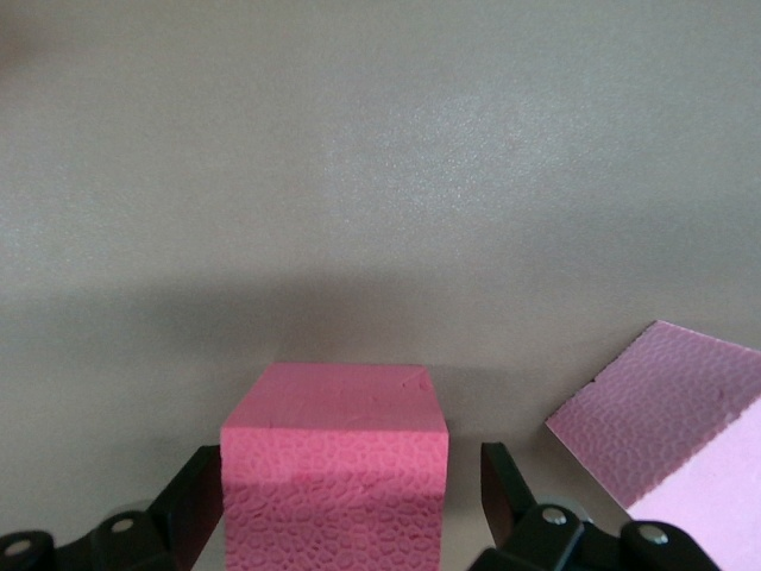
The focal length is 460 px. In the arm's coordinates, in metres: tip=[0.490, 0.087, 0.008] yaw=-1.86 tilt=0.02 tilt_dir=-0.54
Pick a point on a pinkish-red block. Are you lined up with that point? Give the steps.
Pinkish-red block: at (334, 449)
Going straight down, the gripper lands at: (352, 454)
Offset right in the picture ≈ -0.002 m
Offset up in the picture ≈ 0.022 m
Picture right, in the arm's axes = (cos(yaw), sin(yaw)) = (cos(-1.86), sin(-1.86)) = (-0.285, -0.958)
Picture up, in the arm's axes = (-sin(yaw), cos(yaw)) = (0.958, -0.285)
Move = offset right × picture right + offset up × picture up = -0.002 × (-0.285, -0.958) + 0.022 × (0.958, -0.285) = (0.022, -0.004) m
Target = tip + move = (0.490, 0.087) + (0.022, -0.004) = (0.512, 0.083) m
Length of the move = √(0.022² + (-0.004)²) = 0.022 m
Lined up (within 0.02 m)? 0.022 ≥ 0.02, so no
